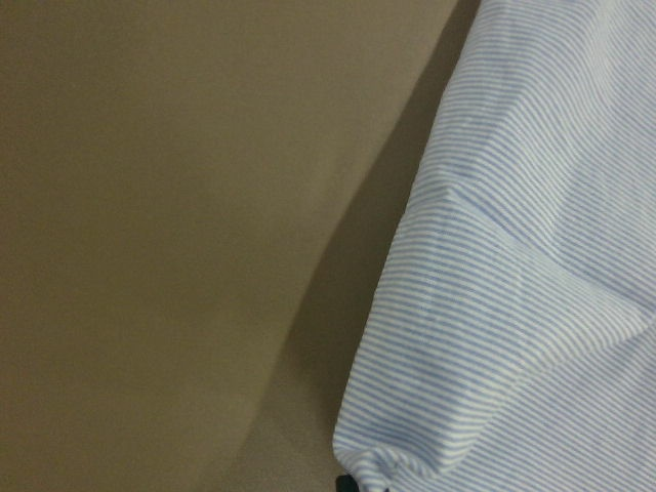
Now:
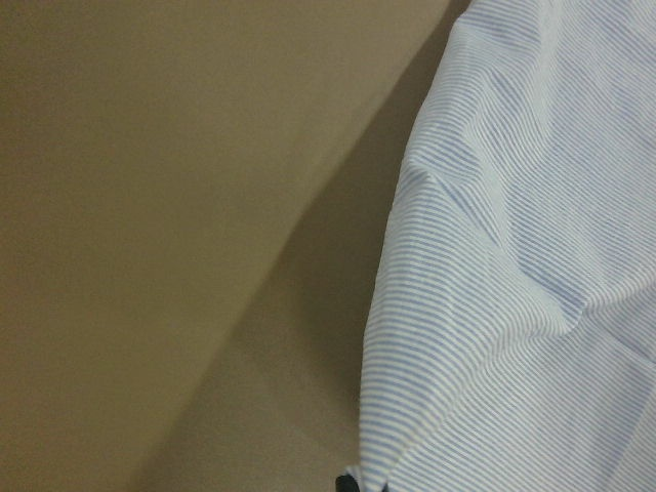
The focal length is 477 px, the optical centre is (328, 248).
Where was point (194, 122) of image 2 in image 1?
[174, 84]
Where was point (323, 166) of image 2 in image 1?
[334, 139]
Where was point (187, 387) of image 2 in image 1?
[172, 414]
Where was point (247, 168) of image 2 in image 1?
[241, 142]
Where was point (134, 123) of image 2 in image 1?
[99, 85]
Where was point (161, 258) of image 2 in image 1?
[136, 255]
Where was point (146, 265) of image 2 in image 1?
[117, 264]
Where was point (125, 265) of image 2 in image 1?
[91, 265]
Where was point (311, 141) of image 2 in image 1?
[319, 109]
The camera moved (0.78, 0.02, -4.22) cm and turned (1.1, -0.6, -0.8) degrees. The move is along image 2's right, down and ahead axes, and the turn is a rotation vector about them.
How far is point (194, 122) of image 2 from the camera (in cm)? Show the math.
Match in image 1: (174, 84)
Lens distortion: small
Without the rotation = (174, 84) rotated by (-1.1, 0.6, 0.8) degrees = (183, 93)
Disparity in y = 93 - 122 = -29 px
Pixels from centre = 93 - 248 = -155 px
Depth = (focal length × move down - pixels from centre × move ahead) / disparity = (477 × 0.02 - (-155) × (-4.22)) / (-29) = (9.54 - 654.1) / (-29) = -644.56 / (-29) = 22.2 cm
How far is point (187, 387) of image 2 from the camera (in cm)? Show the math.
Match in image 1: (172, 414)
Lens distortion: small
Without the rotation = (172, 414) rotated by (-1.1, 0.6, 0.8) degrees = (174, 422)
Disparity in y = 422 - 387 = 35 px
Pixels from centre = 422 - 248 = 174 px
Depth = (focal length × move down - pixels from centre × move ahead) / disparity = (477 × 0.02 - 174 × (-4.22)) / 35 = (9.54 - (-734.28)) / 35 = 743.82 / 35 = 21.3 cm
